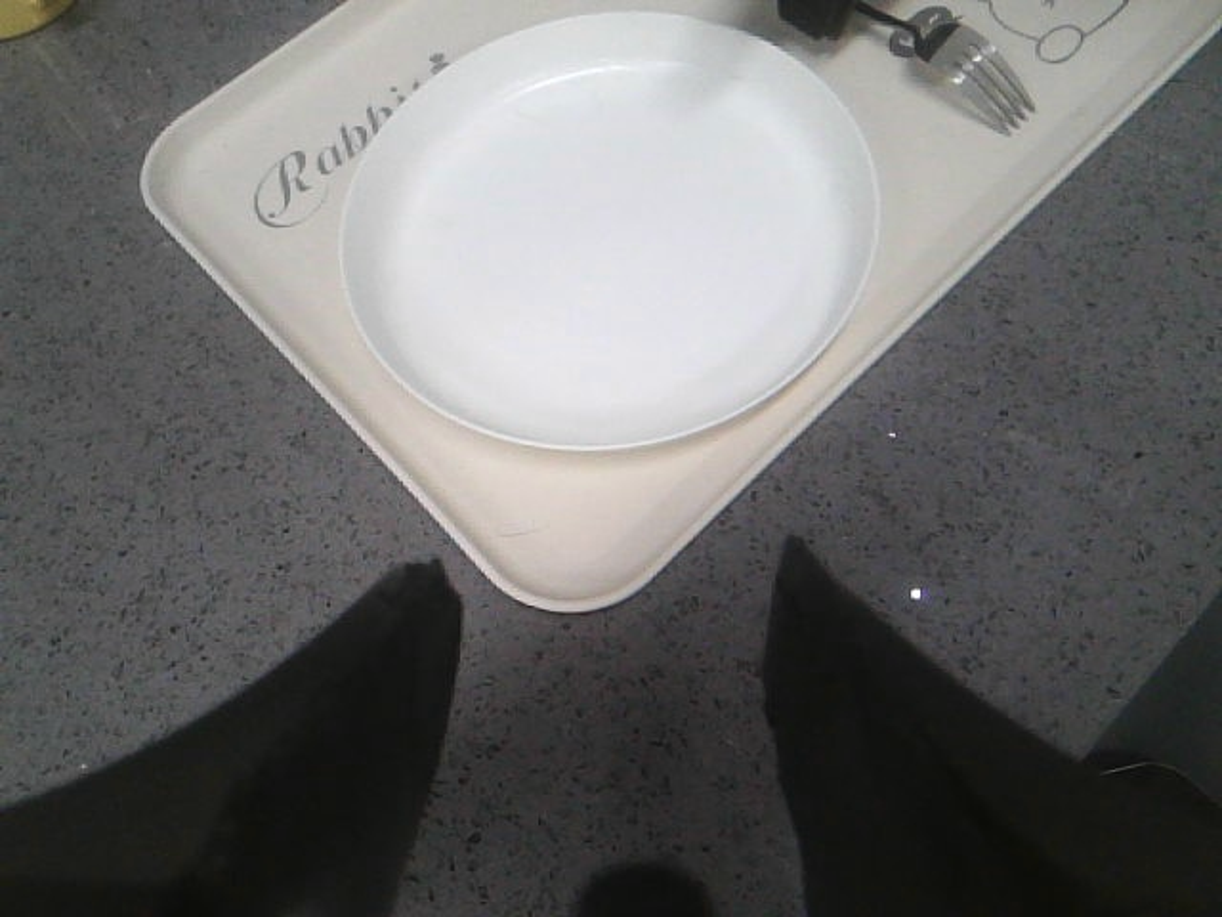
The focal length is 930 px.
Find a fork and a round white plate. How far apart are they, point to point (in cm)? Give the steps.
Fork: pixel (961, 56), depth: about 35.0 cm
Round white plate: pixel (608, 234), depth: about 33.9 cm
Difference in the image plane: about 14.7 cm
Depth difference = 35.0 - 33.9 = 1.1 cm
Total distance = sqrt(difference in the image plane^2 + depth difference^2) = sqrt(14.7^2 + 1.1^2) = 14.7 cm
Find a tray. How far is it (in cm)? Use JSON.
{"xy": [569, 530], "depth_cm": 29.1}
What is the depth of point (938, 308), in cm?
31.4
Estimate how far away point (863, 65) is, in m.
0.365
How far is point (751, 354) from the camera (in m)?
0.309
